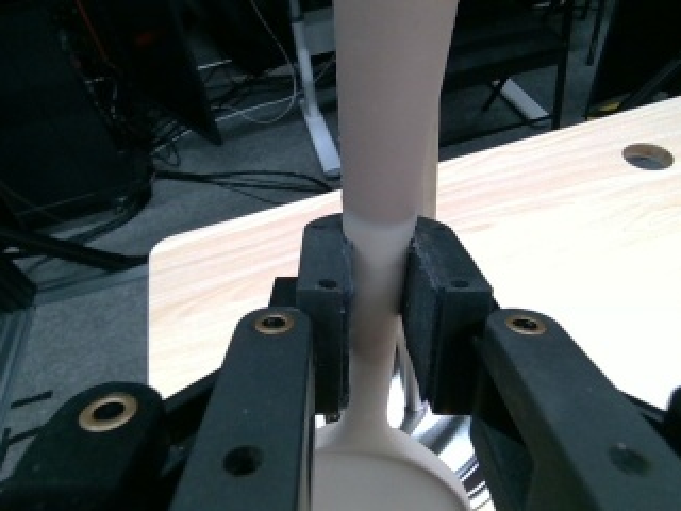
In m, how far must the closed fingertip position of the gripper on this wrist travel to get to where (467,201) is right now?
0.407

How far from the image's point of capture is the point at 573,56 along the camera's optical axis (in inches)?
80.65

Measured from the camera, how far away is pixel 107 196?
1.550 metres

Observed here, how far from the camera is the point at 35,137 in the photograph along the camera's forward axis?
135.6 centimetres

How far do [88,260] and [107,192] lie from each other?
31.3cm

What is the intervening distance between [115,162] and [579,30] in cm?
217.0

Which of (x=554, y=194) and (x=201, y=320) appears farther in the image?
(x=554, y=194)

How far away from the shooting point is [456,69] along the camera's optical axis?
3.892 ft

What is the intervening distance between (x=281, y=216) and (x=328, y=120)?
144.7 cm

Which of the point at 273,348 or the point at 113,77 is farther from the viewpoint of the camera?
the point at 113,77

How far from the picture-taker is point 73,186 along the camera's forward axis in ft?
4.866

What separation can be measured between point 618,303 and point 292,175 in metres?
1.364

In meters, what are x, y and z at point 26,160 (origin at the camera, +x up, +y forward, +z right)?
(0.283, 1.378, -0.937)

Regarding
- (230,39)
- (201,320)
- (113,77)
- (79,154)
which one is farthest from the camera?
(230,39)

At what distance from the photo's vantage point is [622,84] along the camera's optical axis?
1.530 m

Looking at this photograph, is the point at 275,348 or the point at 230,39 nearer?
the point at 275,348

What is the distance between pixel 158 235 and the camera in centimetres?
150.7

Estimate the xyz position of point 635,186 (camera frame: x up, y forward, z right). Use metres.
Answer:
(0.073, 0.481, 0.311)

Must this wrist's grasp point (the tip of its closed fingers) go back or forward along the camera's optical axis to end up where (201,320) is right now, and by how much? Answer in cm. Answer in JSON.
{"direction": "forward", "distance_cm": 31.8}

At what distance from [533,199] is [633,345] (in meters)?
0.184

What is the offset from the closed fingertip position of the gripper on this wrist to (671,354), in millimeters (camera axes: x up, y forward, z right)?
(-74, 240, 244)

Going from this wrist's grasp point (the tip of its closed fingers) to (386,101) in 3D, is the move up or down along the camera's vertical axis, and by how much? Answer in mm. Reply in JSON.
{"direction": "up", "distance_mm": 27}

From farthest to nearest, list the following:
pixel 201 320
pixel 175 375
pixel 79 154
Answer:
pixel 79 154 → pixel 201 320 → pixel 175 375

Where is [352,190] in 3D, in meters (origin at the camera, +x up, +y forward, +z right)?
(0.012, 0.088, 0.002)

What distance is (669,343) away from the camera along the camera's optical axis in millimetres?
358

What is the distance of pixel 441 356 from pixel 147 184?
5.679 ft

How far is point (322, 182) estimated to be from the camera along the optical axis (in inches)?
63.15
